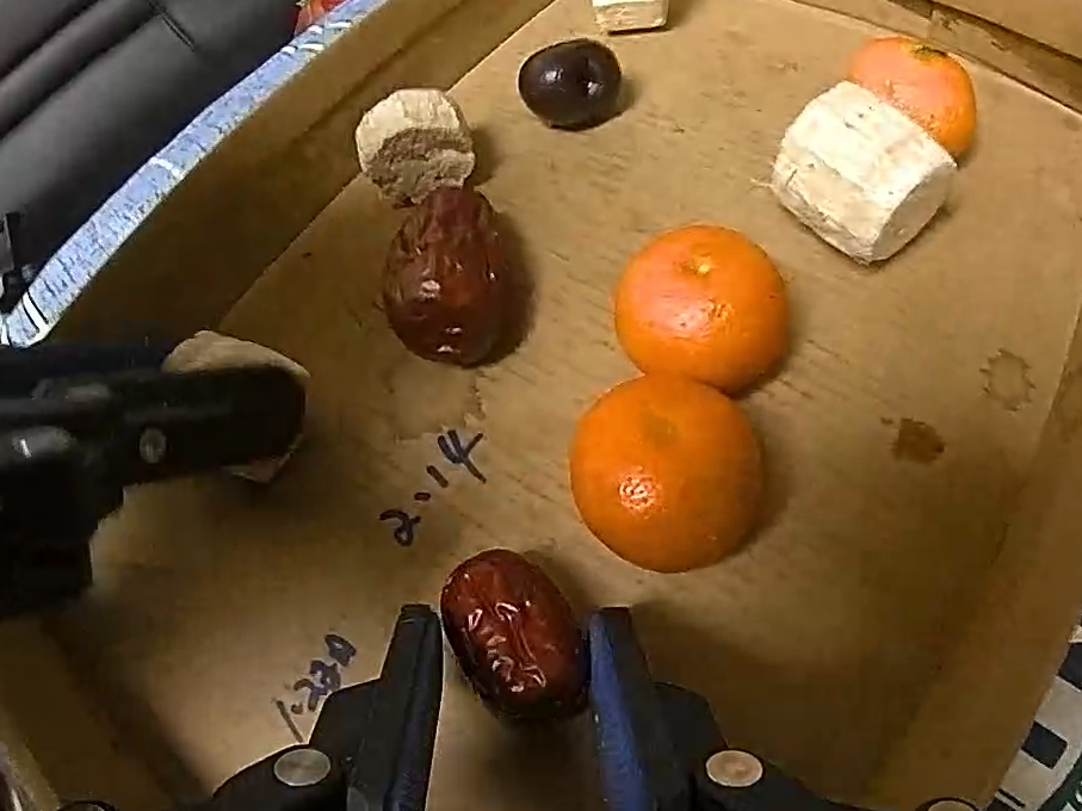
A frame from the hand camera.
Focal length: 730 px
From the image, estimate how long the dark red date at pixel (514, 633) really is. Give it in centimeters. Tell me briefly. Lengthwise, the dark red date at pixel (514, 633) comes in at around 3.1 cm.
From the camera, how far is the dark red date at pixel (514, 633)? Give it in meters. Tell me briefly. The dark red date at pixel (514, 633) sits 0.117 m from the camera.
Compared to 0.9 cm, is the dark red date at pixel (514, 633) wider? Yes.
